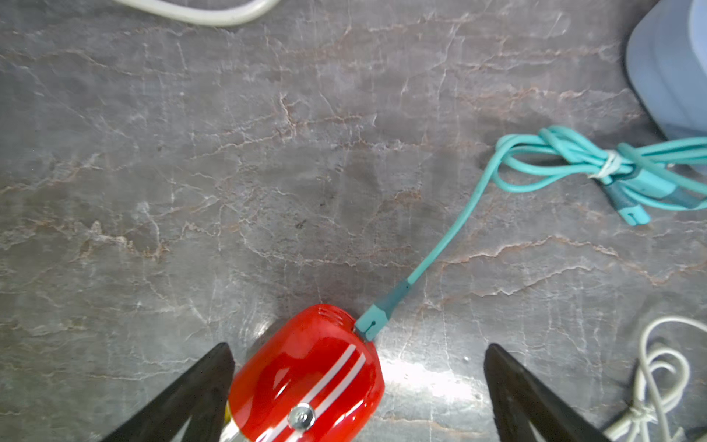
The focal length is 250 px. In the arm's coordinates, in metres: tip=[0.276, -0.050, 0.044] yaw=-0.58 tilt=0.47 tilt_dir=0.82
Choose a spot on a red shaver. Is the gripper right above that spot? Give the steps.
Red shaver: at (306, 382)
Spot straight below the gripper: (358, 350)
Error right in the image ~ -0.021 m
Error up in the image ~ -0.009 m
Image right, in the arm's axes = (cos(yaw), sin(yaw)) = (cos(-0.58), sin(-0.58)) = (0.836, -0.548)
Image up, in the arm's axes = (-sin(yaw), cos(yaw)) = (0.548, 0.836)
Move = error right * image right + error up * image up = -0.021 * (0.836, -0.548) + (-0.009) * (0.548, 0.836) = (-0.022, 0.004) m
Target = tip + move = (0.276, -0.050) + (-0.022, 0.004) = (0.254, -0.046) m
Distance to move = sqrt((-0.022)**2 + 0.004**2) = 0.022 m
Lined up (within 0.02 m)? 0.022 >= 0.02, so no
